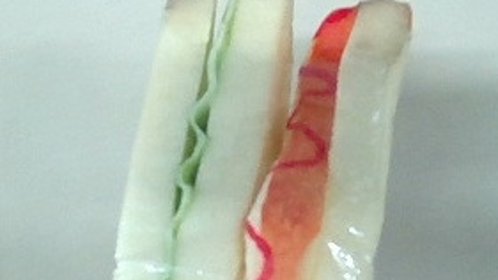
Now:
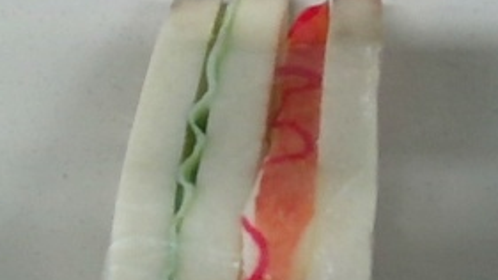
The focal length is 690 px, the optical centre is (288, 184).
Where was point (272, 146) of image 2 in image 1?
moved
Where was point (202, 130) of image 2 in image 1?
moved
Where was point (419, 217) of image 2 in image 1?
out of view
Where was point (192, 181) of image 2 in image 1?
moved
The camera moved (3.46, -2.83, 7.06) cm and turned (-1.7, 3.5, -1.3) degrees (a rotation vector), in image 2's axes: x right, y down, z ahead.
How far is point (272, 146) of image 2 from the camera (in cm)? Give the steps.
Same point in image 1: it moved, so can't triangulate
Depth by eye ≈ 13.3 cm
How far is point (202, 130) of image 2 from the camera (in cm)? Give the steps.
Same point in image 1: it moved, so can't triangulate
Depth by eye ≈ 13.5 cm
